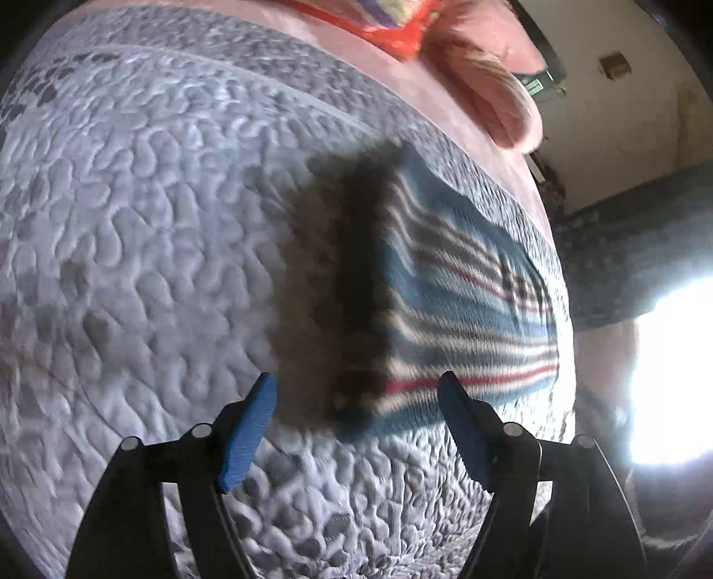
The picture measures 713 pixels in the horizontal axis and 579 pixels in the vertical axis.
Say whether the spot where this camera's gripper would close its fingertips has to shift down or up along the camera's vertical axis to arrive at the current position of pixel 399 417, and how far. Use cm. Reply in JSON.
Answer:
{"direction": "down", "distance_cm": 5.1}

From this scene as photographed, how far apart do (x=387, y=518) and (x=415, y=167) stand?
36.3 cm

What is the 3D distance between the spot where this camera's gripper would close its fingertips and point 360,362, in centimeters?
5.8

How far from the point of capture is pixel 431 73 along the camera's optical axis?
0.538 metres

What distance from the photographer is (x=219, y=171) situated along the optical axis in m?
0.170

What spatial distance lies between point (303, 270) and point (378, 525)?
23.6 cm

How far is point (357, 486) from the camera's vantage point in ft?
0.610

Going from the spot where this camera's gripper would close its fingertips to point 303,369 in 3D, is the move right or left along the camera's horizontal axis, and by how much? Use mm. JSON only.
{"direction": "left", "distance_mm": 38}

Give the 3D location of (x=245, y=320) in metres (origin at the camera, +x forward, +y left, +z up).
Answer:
(0.169, 0.074, -0.013)

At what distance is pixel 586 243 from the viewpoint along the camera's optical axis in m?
1.811

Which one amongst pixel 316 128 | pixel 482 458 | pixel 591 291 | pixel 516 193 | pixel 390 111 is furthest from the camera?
pixel 591 291

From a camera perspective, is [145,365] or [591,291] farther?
[591,291]

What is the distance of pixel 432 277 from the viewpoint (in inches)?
9.46

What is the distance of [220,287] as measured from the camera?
162 mm

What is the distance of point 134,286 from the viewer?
12.5 cm

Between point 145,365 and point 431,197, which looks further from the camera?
point 431,197

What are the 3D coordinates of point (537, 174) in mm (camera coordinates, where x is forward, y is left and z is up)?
(1471, -1268, 897)

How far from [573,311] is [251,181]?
8.529ft

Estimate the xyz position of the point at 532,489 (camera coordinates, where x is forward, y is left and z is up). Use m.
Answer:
(0.046, -0.044, -0.048)

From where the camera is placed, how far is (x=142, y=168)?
132 millimetres

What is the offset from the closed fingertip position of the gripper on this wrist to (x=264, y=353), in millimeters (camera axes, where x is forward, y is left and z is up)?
(41, 62, 0)

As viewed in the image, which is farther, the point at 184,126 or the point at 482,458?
the point at 184,126

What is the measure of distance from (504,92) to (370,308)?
81.9 centimetres

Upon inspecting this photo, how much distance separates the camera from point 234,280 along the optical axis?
16.8cm

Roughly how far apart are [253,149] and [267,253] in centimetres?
9.6

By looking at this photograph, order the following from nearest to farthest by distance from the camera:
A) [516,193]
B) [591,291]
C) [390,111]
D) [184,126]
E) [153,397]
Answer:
[153,397] → [184,126] → [390,111] → [516,193] → [591,291]

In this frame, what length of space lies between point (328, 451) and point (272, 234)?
16.8 cm
